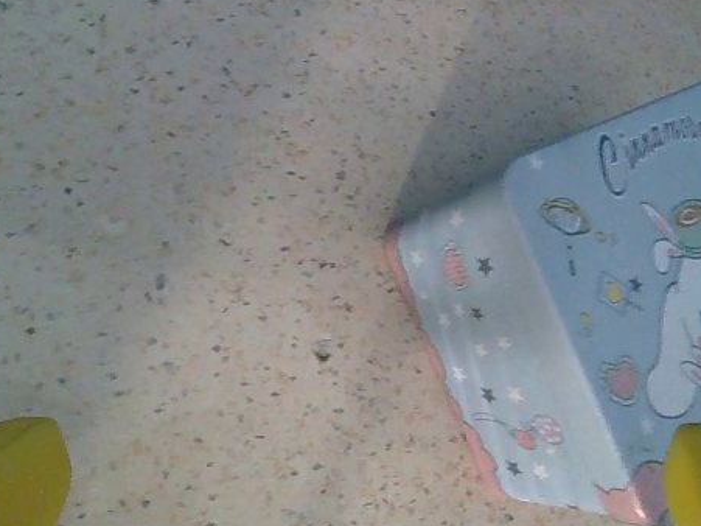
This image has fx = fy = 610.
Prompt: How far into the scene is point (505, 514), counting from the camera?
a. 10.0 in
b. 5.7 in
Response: a. 10.0 in

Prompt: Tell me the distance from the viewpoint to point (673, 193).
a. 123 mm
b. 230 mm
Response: b. 230 mm

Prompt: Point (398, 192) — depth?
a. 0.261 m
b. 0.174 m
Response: a. 0.261 m

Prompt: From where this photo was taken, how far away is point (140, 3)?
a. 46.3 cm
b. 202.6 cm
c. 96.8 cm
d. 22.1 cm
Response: d. 22.1 cm

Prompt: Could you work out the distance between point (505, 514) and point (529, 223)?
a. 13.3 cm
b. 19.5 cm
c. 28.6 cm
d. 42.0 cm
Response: a. 13.3 cm

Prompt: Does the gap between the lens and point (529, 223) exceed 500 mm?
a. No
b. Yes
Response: a. No

